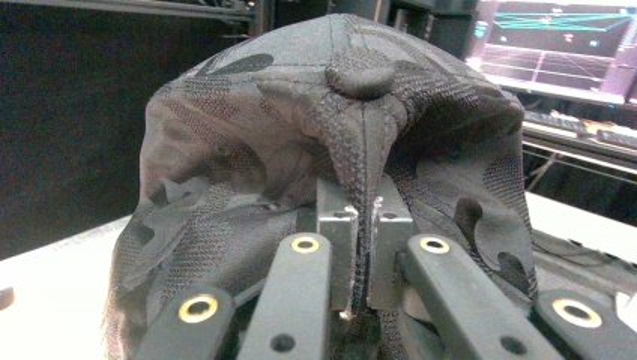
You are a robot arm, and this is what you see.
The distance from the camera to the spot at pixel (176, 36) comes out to 1.2 m.
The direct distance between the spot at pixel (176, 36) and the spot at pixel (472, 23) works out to 1.2 m.
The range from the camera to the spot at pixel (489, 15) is 1.3 m.
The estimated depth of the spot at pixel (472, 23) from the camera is 1.3 m.
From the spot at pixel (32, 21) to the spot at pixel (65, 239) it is 0.7 m.
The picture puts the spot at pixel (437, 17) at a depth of 1.4 m.
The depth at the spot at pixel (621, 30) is 1.1 m.
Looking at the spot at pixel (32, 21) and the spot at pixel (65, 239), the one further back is the spot at pixel (65, 239).
